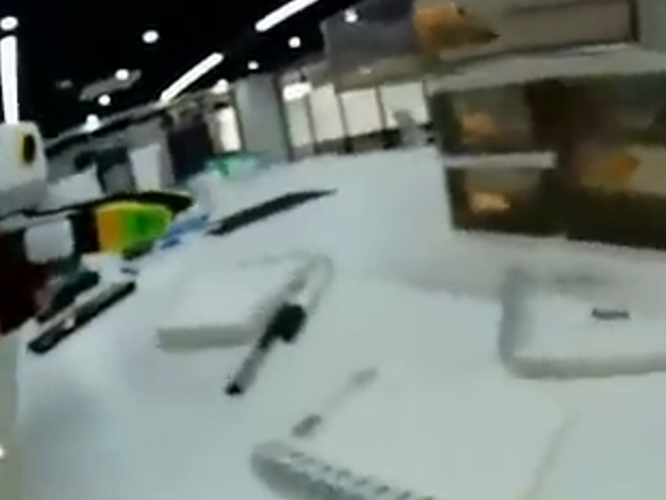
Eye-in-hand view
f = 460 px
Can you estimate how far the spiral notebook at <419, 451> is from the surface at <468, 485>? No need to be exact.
1 in
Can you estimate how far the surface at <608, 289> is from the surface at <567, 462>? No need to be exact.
5 in
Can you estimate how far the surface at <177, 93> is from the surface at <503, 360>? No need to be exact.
274 in
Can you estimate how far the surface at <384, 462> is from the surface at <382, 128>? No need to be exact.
242 in
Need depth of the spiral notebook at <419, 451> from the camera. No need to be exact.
6 in
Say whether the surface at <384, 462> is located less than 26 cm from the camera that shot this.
yes
